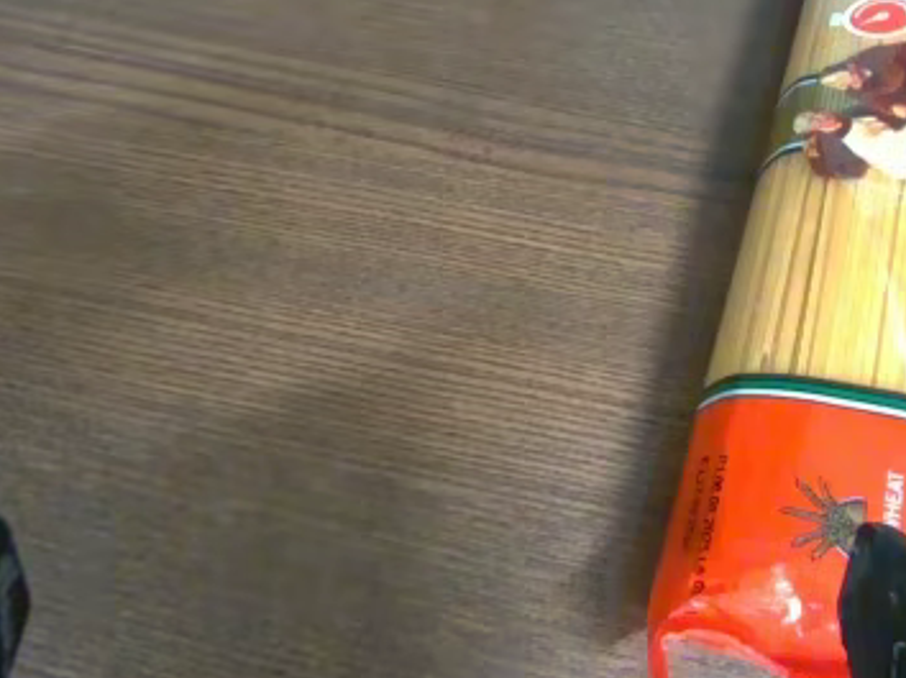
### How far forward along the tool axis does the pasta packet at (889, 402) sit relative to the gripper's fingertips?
Close to 7.6 cm.

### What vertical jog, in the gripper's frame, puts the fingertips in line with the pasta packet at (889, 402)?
It's 3.0 cm down in the gripper's frame.

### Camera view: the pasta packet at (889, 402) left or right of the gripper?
Right for the pasta packet at (889, 402).

